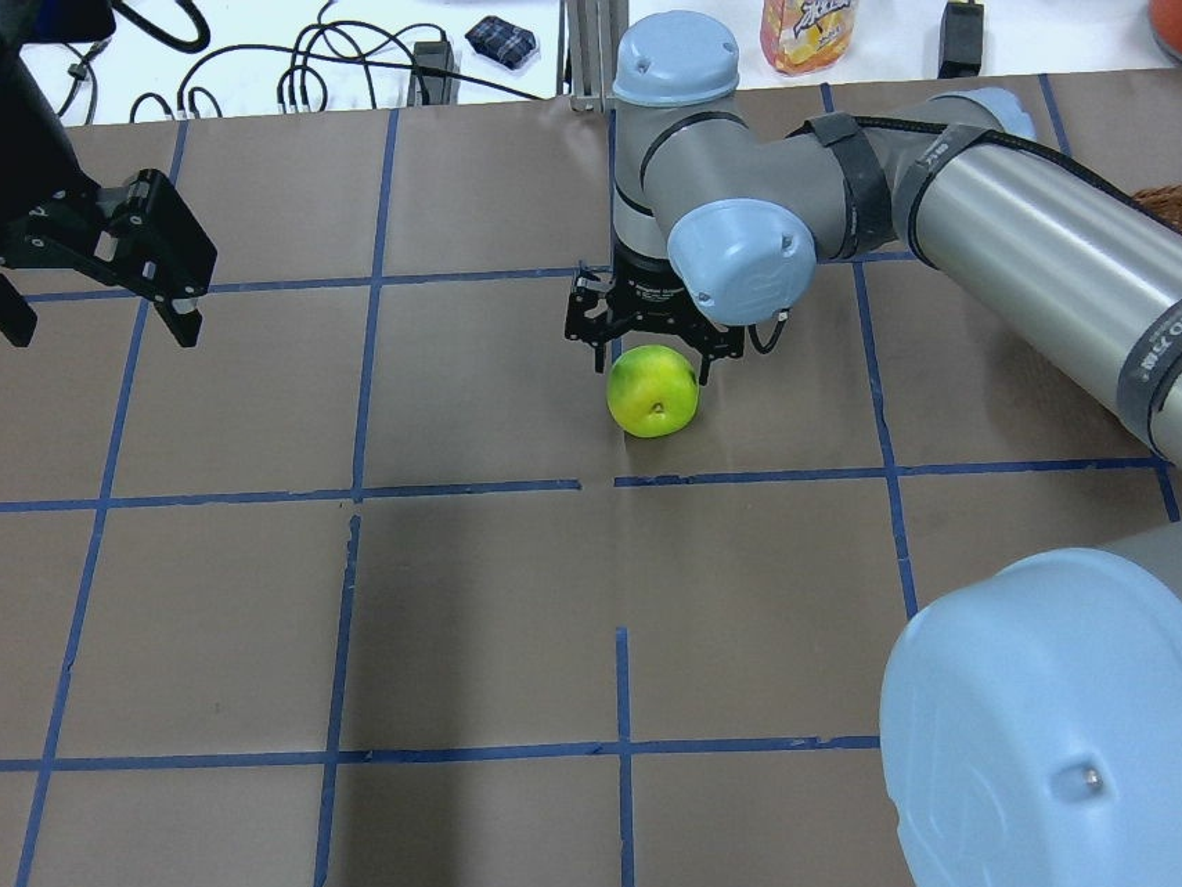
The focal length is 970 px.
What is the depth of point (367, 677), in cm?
82.4
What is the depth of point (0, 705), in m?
0.83
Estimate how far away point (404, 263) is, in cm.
99.7
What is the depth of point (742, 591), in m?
0.83
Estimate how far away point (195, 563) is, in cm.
87.2
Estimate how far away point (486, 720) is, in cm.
79.8
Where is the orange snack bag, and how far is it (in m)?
(797, 36), 1.147 m
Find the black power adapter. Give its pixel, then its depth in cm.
(961, 21), 117.4 cm
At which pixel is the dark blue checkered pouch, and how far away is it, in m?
(504, 44), 1.207 m
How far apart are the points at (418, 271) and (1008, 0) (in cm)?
82.9
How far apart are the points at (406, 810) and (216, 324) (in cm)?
52.9
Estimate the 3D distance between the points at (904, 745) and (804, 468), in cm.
58.3
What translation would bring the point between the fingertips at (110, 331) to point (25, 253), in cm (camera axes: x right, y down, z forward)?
-0.4, -2.4, -7.1
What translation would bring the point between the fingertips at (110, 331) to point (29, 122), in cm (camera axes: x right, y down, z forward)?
3.4, -6.2, -13.1
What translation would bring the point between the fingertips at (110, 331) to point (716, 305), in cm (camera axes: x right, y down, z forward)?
33.3, -2.2, 3.8
